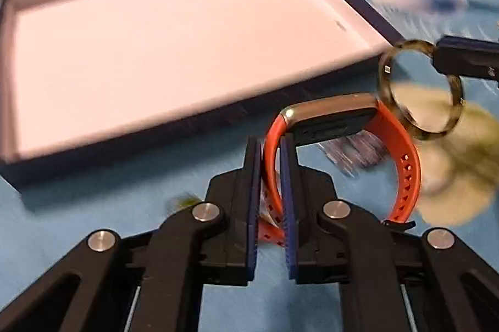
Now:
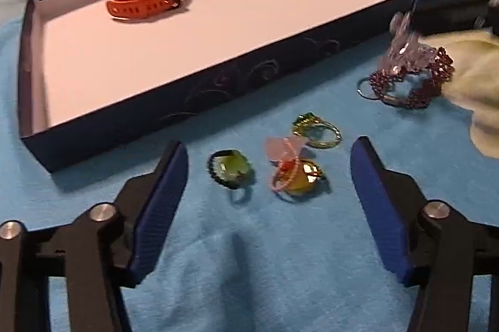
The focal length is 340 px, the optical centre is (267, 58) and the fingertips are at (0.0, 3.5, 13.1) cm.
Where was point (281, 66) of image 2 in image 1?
[248, 112]
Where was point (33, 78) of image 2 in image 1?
[2, 88]
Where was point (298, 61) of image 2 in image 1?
[264, 107]
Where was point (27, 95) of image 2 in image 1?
out of view
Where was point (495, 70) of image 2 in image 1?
[455, 135]
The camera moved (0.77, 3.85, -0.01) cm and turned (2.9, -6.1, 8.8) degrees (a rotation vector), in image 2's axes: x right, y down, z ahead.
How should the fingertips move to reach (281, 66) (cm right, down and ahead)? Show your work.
In image 1: (248, 112)
Lens distortion: small
With the camera's turn undone = (248, 112) rotated by (-2.9, 6.1, -8.8) degrees = (294, 129)
Disparity in y = 129 − 66 = 63 px
Pixels from centre = 129 − 58 = 71 px
Depth = (focal length × move down − pixels from centre × move ahead) / disparity = (340 × 3.85 − 71 × (-0.01)) / 63 = (1309 − (-0.71)) / 63 = 1309.71 / 63 = 20.8 cm
Right of the camera = (x − centre x) × depth / focal length = (281 − 267) × 20.8 / 340 = 0.9 cm
Down from the camera = (y − centre y) × depth / focal length = (66 − 58) × 20.8 / 340 = 0.5 cm
Offset = (right, down, depth) − fingertips = (0.9, 0.5, 20.8) − (0.0, 3.5, 13.1) = (0.9, -3.0, 7.7) cm
Would closing now pinch that exact spot? no
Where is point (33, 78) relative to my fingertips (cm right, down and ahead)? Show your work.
In image 1: (2, 88)
Lens distortion: too large to triangulate
Depth ≈ 18.9 cm
Right of the camera ≈ -15.9 cm
Down from the camera ≈ 1.3 cm
Offset = (right, down, depth) − fingertips = (-15.9, 1.3, 18.9) − (0.0, 3.5, 13.1) = (-15.9, -2.2, 5.8) cm
Would closing now pinch that exact spot? no
